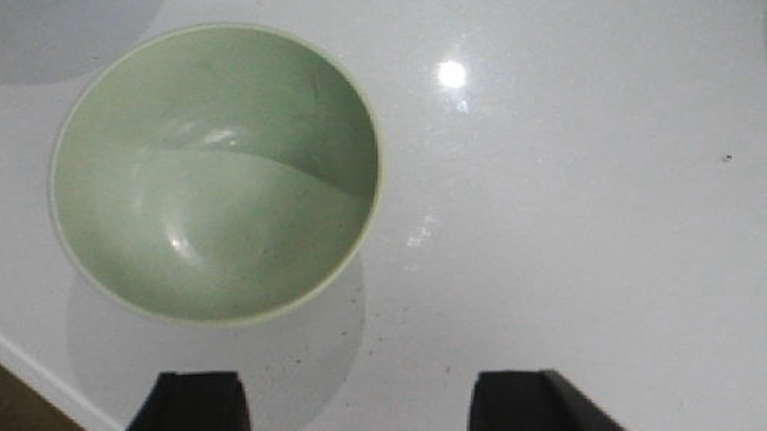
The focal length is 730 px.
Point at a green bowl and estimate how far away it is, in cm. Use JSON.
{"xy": [216, 168], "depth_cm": 34.2}
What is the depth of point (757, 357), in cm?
32.1
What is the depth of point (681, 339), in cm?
32.4
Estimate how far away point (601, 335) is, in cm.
32.6
